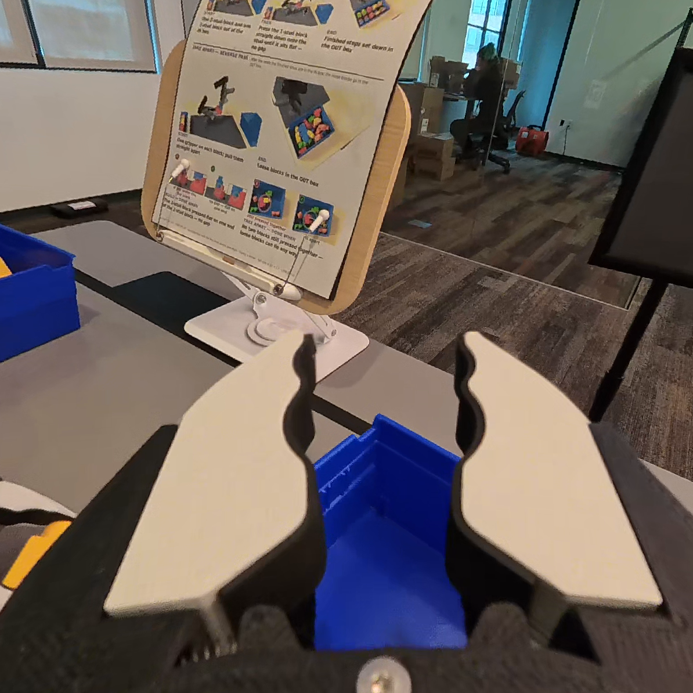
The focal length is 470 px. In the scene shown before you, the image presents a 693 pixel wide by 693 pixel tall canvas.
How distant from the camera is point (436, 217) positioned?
3.725 metres

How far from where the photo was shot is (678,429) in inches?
64.73

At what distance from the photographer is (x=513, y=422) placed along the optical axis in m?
0.090

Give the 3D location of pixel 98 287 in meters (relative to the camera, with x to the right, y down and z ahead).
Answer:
(-0.374, -0.087, 0.765)

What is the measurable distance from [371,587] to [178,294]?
553 mm

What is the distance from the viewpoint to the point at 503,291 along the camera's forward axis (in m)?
2.612

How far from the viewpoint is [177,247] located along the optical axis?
567mm

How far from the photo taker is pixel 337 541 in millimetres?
404

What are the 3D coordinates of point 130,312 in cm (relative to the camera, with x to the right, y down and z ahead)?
(-30.3, -4.5, 70.7)

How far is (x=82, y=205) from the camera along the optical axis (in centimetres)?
304.7

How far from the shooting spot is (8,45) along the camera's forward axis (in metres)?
2.697

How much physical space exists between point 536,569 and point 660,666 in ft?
0.056

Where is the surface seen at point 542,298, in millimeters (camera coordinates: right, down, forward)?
(1127, -264, 2561)

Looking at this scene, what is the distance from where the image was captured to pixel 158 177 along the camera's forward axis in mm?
608

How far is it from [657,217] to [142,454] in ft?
2.727
